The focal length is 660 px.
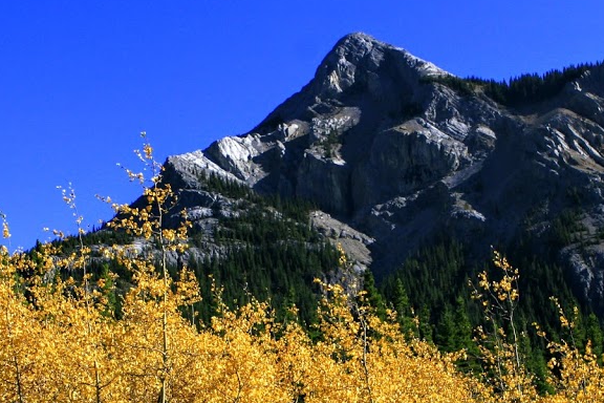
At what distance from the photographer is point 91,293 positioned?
24588 mm

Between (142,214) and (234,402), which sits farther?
(234,402)

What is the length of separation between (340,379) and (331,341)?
2254 millimetres

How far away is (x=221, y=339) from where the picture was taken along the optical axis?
25.6m

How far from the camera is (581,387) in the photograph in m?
19.9

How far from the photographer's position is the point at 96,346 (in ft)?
66.7

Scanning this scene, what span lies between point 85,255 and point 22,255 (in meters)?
3.66

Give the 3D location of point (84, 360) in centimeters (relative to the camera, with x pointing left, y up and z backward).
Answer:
(628, -460, -1881)

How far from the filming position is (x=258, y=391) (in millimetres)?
20634

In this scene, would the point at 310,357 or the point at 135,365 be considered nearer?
the point at 135,365

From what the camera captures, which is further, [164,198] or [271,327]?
[271,327]

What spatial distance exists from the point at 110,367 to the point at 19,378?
3576 mm

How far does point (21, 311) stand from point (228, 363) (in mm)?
6807

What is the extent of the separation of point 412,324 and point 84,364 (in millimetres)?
56893

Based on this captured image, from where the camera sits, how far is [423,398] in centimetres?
2368

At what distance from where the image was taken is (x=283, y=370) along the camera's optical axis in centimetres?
2508

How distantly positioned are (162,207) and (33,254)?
44.0 feet

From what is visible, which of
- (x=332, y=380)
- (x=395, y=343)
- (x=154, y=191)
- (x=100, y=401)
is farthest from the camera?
(x=395, y=343)

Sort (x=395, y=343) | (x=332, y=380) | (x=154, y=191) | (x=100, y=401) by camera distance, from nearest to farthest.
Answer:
(x=154, y=191)
(x=100, y=401)
(x=332, y=380)
(x=395, y=343)

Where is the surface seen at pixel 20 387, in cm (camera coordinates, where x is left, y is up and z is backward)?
(762, -505, -1760)

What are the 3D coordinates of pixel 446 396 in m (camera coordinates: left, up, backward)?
(-5.59, -7.56, -24.93)

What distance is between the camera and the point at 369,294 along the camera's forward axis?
2506 inches

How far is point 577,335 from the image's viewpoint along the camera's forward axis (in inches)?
3078
